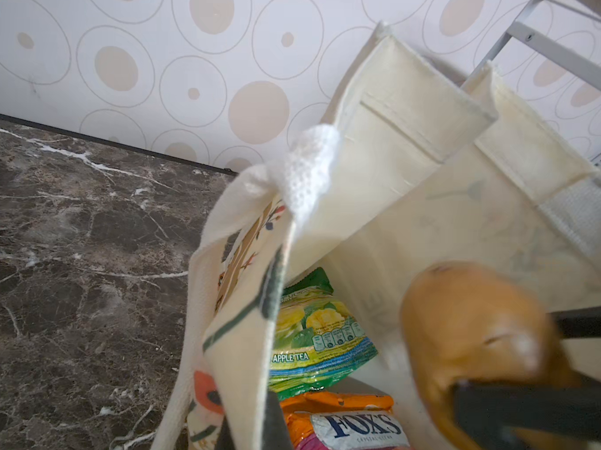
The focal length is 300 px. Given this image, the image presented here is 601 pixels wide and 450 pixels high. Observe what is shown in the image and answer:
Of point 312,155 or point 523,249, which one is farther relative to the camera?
point 523,249

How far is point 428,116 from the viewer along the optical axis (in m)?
0.164

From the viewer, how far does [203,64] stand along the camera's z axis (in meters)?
0.430

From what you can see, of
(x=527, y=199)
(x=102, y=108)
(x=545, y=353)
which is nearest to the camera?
(x=545, y=353)

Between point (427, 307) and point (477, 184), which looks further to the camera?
point (477, 184)

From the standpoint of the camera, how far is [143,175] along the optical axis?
0.423 metres

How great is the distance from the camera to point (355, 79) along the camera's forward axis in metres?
0.137

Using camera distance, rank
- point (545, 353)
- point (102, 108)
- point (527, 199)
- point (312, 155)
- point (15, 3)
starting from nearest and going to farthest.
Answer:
1. point (312, 155)
2. point (545, 353)
3. point (527, 199)
4. point (15, 3)
5. point (102, 108)

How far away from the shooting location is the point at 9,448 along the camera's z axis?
7.36 inches

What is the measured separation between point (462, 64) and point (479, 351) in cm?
54.7

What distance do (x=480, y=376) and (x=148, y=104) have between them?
0.503 metres

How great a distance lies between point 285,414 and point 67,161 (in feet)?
1.358

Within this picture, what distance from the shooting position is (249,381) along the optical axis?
65 mm

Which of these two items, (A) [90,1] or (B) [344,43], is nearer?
(A) [90,1]

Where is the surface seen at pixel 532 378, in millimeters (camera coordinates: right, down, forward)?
(78, 50, 114)

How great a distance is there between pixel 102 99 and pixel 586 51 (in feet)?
2.550

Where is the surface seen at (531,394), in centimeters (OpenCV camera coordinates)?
(7.0, 5.0, 10.3)

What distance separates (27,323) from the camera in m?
0.240

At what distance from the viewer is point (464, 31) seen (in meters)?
0.506

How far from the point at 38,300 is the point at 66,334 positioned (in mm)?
46

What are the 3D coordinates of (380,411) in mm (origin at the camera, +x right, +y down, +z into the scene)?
(68, 154, 269)

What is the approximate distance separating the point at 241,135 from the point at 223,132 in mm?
33

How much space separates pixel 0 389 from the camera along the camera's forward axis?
20.4 centimetres
